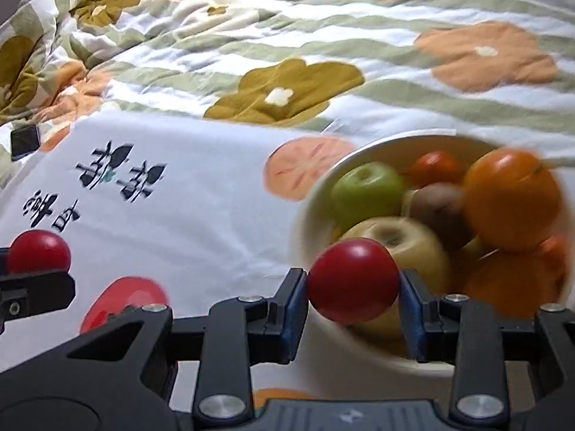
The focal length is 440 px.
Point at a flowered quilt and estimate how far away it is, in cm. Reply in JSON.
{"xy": [551, 64], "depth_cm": 77.8}
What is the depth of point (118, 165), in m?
0.419
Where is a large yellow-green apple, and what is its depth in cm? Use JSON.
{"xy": [407, 239], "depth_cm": 24.2}
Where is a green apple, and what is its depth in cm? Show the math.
Position in the image: (371, 189)
Edges: (330, 204), (404, 182)
Apparent size = sqrt((404 - 330)**2 + (204 - 182)**2) = 77 px
Actual size ~ 5.2 cm
Depth = focal length * actual size / apparent size = 440 * 5.2 / 77 = 29.7 cm
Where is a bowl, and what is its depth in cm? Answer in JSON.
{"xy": [312, 231], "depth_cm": 30.1}
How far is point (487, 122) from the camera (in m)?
0.679
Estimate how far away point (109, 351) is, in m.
0.076
